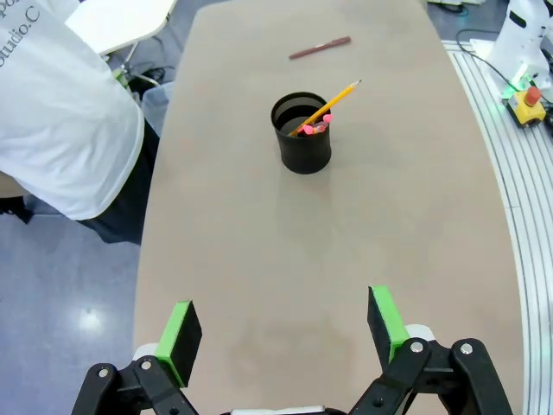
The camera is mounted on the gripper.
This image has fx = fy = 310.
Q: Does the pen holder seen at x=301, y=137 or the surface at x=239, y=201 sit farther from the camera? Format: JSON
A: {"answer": "surface at x=239, y=201"}
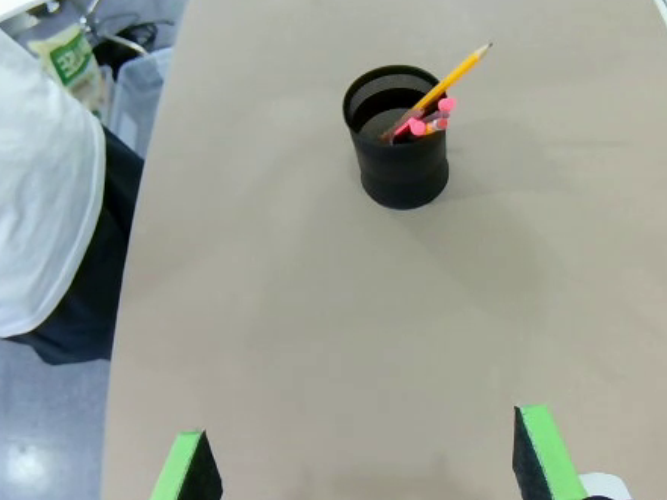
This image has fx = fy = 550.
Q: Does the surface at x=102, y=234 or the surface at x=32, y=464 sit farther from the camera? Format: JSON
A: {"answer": "surface at x=32, y=464"}
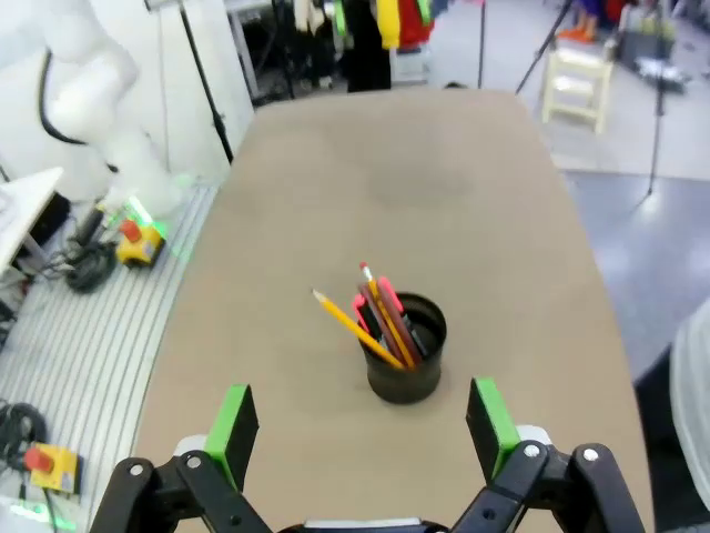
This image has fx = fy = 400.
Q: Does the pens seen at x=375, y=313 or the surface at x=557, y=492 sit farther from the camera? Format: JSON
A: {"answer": "pens seen at x=375, y=313"}
